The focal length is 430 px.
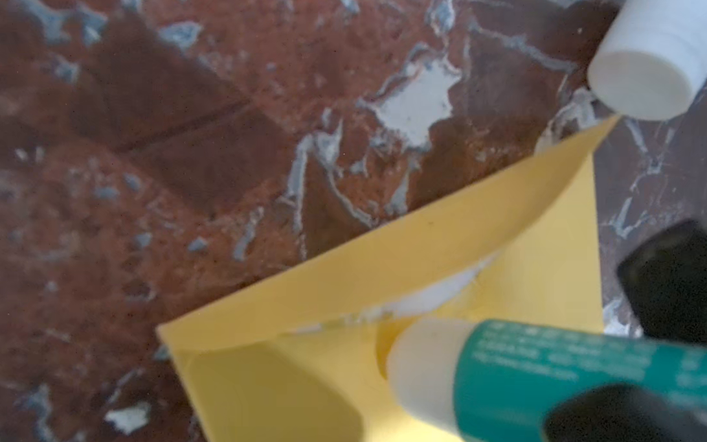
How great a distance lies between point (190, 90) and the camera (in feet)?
0.236

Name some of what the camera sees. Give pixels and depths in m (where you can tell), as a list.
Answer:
- cap (662, 41): 0.094 m
- glue stick (613, 378)

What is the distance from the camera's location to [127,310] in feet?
0.239

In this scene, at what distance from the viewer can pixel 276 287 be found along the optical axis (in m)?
0.083

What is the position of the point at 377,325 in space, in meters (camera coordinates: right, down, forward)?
(0.005, 0.021, 0.094)

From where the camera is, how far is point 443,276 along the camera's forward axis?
10.1 centimetres

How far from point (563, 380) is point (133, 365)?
2.74 inches

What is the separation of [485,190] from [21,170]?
0.292 feet

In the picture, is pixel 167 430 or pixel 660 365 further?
pixel 167 430

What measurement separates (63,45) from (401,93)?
0.189ft

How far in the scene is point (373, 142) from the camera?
0.289ft

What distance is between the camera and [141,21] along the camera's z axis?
2.66 inches

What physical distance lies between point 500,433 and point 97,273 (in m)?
0.069

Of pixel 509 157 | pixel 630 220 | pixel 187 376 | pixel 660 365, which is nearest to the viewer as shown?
pixel 660 365

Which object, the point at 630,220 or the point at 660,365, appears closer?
the point at 660,365

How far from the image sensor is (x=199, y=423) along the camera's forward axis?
0.266 ft

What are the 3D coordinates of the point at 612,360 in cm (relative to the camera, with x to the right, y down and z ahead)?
(3.7, 1.9, 6.1)

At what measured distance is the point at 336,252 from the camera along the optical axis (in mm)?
88
